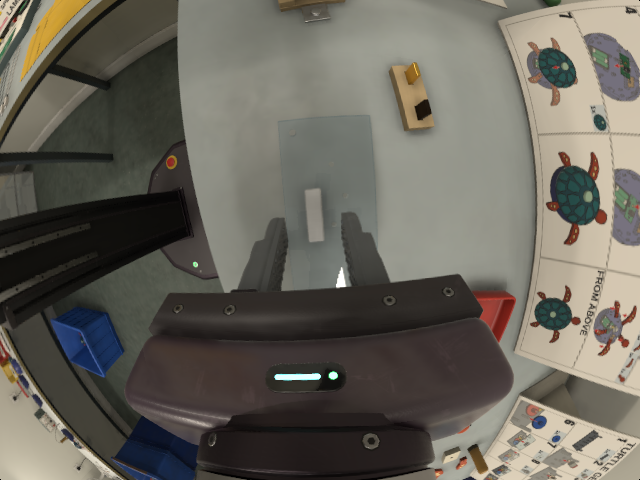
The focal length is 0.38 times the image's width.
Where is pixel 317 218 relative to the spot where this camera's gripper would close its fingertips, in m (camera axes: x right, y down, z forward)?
(0.002, -0.008, 0.015)

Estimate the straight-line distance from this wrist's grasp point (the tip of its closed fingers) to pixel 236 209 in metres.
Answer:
0.076

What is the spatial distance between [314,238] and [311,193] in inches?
1.34

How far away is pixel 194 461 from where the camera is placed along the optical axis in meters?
1.168

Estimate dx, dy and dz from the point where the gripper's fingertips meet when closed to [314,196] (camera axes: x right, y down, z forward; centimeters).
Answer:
(0.0, -2.3, 1.1)

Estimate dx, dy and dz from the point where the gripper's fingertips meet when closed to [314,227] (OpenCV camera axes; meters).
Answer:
(0.000, -0.001, 0.016)

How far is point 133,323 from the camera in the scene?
116.3cm

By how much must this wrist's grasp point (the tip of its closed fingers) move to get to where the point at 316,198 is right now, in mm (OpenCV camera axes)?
(2, -22, 11)

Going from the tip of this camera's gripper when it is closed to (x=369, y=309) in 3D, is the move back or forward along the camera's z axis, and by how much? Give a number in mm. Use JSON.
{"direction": "back", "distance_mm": 96}

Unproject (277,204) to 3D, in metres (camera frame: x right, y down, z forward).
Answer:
(-0.035, -0.029, 0.194)

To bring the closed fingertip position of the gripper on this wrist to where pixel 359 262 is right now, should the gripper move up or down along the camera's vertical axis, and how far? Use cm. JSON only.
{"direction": "down", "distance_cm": 1.9}

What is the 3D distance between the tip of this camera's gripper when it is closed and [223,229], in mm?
88

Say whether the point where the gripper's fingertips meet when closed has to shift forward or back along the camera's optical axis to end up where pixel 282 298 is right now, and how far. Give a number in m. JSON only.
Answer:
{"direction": "back", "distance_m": 0.089}

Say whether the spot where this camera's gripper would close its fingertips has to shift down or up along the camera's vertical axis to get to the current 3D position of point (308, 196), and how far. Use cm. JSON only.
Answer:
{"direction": "up", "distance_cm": 2.4}

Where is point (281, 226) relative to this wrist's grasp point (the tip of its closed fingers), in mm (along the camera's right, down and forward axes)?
(-20, 0, -17)

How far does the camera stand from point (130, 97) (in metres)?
0.851

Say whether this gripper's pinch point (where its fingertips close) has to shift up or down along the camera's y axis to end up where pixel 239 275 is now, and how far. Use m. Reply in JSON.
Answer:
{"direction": "down", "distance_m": 0.041}

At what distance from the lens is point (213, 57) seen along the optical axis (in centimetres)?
16.2
